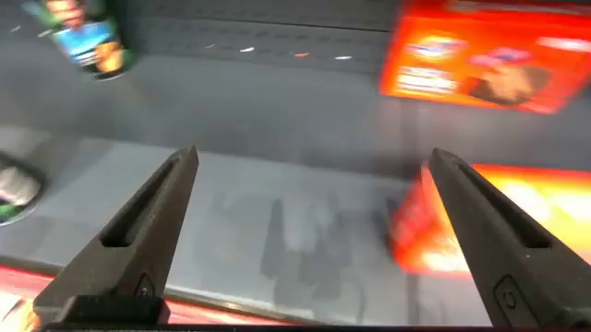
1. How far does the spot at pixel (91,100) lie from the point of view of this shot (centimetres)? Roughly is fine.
about 40 cm
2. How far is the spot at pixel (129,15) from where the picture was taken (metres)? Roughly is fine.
about 0.40 m
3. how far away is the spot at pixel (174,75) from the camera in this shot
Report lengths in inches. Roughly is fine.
about 17 in
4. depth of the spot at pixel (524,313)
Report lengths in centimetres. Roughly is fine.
about 7 cm
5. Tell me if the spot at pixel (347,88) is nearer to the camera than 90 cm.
yes
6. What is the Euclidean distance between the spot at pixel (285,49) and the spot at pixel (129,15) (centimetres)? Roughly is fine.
about 21 cm
